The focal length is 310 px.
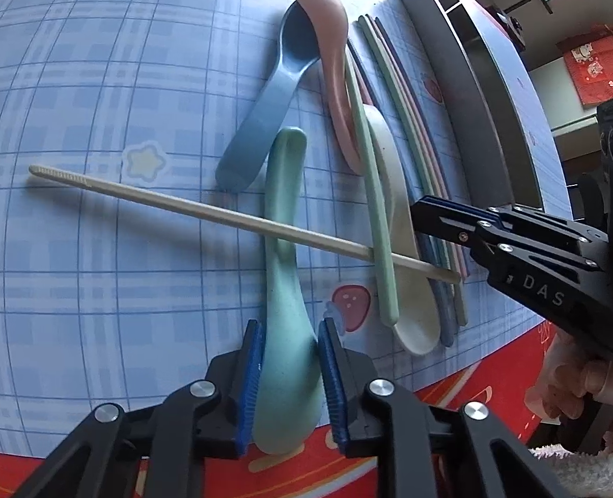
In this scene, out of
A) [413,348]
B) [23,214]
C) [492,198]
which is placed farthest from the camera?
[492,198]

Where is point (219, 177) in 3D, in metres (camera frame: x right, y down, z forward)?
(-0.036, -0.030, 0.125)

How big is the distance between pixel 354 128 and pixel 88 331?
16.2 centimetres

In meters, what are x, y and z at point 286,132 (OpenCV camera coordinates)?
(-0.009, -0.054, 0.138)

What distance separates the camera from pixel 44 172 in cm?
8.9

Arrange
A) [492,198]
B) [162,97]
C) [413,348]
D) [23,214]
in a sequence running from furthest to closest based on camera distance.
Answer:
[492,198] > [413,348] > [162,97] > [23,214]

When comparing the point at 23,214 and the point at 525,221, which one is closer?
the point at 23,214

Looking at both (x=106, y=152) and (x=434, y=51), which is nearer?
(x=106, y=152)

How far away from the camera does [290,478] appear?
0.125m

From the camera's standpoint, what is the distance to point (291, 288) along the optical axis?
0.131 metres

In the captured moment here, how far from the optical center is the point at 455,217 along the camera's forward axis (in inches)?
6.46

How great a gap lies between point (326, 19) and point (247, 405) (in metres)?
0.200

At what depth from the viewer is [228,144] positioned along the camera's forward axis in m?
0.136

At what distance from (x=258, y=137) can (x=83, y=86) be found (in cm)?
8.9

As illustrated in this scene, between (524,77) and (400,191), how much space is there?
624mm

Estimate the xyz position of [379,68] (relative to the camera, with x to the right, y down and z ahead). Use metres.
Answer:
(0.056, -0.134, 0.203)

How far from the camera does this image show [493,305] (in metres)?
0.235

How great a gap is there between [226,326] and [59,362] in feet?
0.238

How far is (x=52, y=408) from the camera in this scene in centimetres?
8.1

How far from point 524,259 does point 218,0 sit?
0.217m

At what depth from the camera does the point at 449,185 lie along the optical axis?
0.220 metres

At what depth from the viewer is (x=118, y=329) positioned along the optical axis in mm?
102
